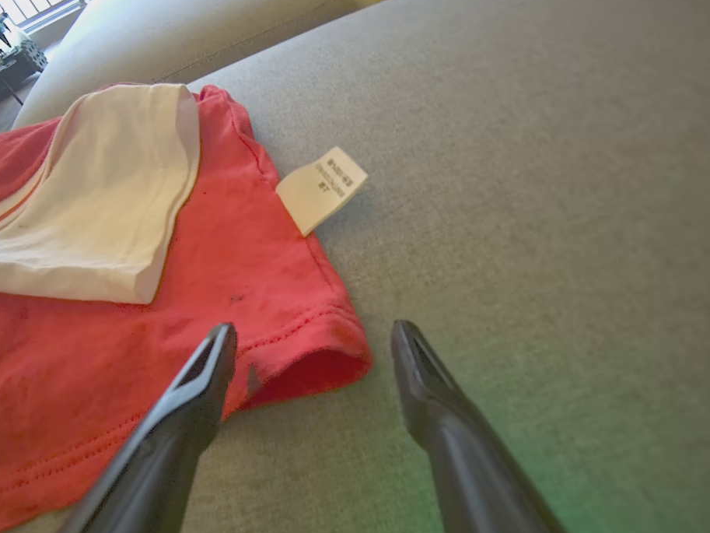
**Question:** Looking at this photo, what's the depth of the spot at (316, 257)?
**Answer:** It's about 0.136 m away.

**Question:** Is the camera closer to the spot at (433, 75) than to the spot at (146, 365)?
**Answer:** No.

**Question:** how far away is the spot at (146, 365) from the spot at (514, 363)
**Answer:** It's about 0.113 m.

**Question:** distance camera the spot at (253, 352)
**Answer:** Depth: 0.110 m.

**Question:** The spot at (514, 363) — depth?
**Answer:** Looks like 0.110 m.

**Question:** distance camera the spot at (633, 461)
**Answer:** 0.093 m or so.

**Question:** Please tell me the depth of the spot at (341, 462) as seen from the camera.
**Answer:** Close to 0.101 m.

